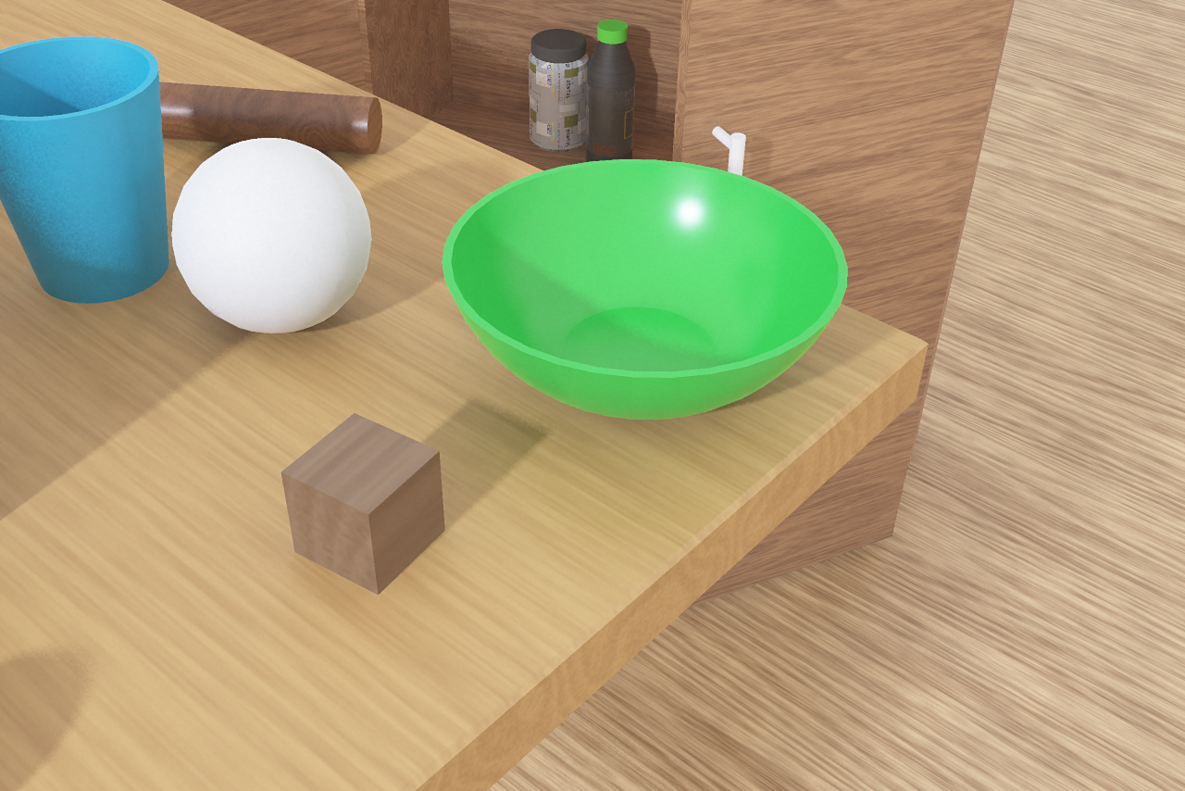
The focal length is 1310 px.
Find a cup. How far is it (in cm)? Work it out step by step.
Position in the image: (84, 165)
Edges: (74, 36), (88, 302)
Span in the image = sqrt((88 - 74)**2 + (302 - 36)**2) = 266 px
Physical span ~ 9.8 cm
Depth = focal length * physical span / span in the image = 1310 * 9.8 / 266 = 48.3 cm
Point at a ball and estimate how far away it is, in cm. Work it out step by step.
Position in the image: (271, 235)
Edges: (172, 235), (370, 235)
Span in the image = 370 - 172 = 198 px
Physical span ~ 6.6 cm
Depth = focal length * physical span / span in the image = 1310 * 6.6 / 198 = 43.7 cm
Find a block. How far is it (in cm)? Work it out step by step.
Position in the image: (365, 502)
Edges: (292, 463), (437, 537)
Span in the image = sqrt((437 - 292)**2 + (537 - 463)**2) = 163 px
Physical span ~ 4.9 cm
Depth = focal length * physical span / span in the image = 1310 * 4.9 / 163 = 39.4 cm
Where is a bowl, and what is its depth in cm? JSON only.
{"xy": [643, 284], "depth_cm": 49.1}
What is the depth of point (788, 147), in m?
1.023
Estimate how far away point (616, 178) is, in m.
0.490
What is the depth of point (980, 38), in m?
1.045
